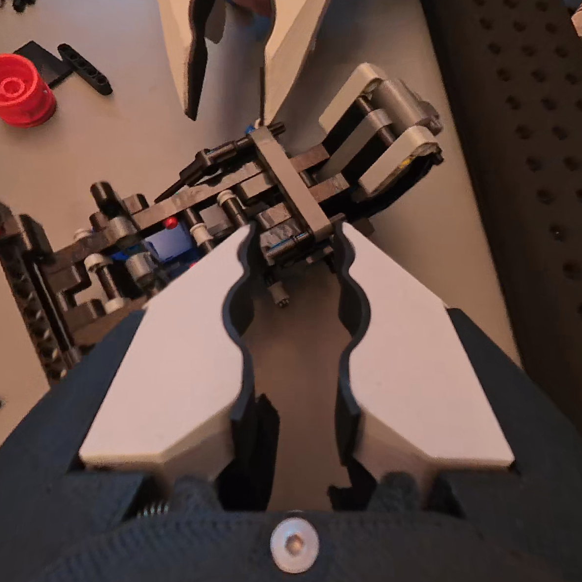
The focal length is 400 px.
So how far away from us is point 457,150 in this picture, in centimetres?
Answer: It's roughly 24.2 cm from the lens.
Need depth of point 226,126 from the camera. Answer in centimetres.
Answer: Close to 23.0 cm.
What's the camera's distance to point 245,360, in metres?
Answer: It's about 0.081 m away.
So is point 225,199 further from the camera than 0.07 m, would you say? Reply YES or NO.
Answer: YES
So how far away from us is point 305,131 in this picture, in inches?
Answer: 9.2 in, roughly.
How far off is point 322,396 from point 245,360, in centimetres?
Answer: Looks like 11.8 cm.
